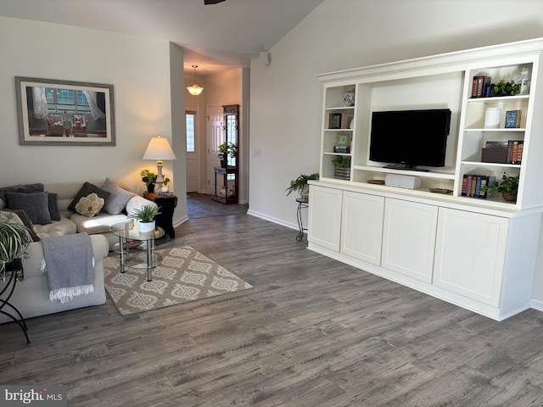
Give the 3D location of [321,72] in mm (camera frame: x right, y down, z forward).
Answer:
(730, -1895, 5688)

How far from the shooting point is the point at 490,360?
2.72m

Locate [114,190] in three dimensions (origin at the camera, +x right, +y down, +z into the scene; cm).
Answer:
(-214, -18, 536)

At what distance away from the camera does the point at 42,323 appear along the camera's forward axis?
3.09m

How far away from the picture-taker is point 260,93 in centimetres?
700

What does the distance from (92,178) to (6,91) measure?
1.48 metres

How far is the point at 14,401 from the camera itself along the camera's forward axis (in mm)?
2064

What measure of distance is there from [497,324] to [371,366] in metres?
1.37

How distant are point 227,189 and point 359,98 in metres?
4.52

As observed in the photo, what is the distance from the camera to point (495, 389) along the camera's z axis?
2.41m

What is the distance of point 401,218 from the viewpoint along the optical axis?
4035mm

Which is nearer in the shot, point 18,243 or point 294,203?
point 18,243

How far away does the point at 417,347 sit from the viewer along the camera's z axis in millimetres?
2877

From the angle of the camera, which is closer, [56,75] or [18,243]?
[18,243]

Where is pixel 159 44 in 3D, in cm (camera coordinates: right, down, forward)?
(-168, -240, 593)

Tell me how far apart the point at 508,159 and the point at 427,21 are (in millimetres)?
1894

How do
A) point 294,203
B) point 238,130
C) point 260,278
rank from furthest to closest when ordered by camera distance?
point 238,130 → point 294,203 → point 260,278

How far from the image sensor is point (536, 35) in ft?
11.1

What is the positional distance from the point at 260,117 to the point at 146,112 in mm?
2016

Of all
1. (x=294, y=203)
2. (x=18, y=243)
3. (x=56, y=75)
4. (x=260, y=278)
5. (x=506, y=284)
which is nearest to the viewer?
(x=18, y=243)

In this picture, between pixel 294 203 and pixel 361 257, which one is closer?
pixel 361 257

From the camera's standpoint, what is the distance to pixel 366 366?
262 centimetres

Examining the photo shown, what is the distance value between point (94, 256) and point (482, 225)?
3.24 meters
